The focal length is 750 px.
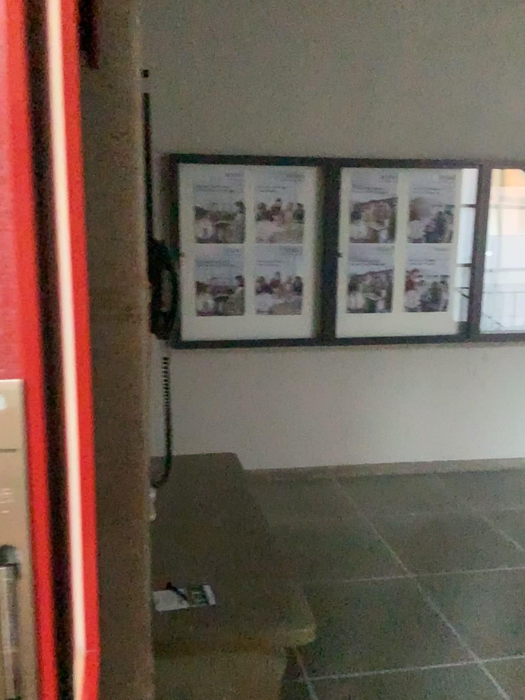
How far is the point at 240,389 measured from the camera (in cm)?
465

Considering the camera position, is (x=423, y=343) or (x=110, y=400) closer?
(x=110, y=400)

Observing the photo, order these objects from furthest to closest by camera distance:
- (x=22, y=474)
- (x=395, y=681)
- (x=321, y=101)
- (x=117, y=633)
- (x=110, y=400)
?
(x=321, y=101) > (x=395, y=681) > (x=117, y=633) > (x=110, y=400) > (x=22, y=474)

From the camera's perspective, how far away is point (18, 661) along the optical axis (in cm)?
52

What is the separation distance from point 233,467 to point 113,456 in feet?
8.81

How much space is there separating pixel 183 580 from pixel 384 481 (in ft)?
8.15

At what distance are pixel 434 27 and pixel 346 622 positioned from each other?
3.40m

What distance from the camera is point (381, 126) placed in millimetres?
4510

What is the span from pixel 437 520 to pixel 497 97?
2571mm

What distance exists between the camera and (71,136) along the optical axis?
63 centimetres

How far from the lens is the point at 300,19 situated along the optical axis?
4.31 metres

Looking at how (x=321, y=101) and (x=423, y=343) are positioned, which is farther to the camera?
(x=423, y=343)

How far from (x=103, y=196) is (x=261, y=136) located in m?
3.53

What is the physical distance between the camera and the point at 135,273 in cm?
108

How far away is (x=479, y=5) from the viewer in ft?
14.7

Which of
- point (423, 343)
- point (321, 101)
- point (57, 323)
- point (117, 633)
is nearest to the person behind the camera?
point (57, 323)

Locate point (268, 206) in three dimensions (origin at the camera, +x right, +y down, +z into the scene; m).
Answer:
(0.04, -0.85, 4.47)

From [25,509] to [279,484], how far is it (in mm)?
4253

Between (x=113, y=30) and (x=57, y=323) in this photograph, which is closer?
(x=57, y=323)

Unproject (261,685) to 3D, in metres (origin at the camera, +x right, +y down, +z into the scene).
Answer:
(0.00, 1.09, 2.42)

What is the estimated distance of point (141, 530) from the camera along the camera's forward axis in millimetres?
1140

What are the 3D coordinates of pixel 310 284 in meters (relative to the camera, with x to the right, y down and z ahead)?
(0.30, -0.40, 4.60)

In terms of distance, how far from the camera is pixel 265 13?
427cm
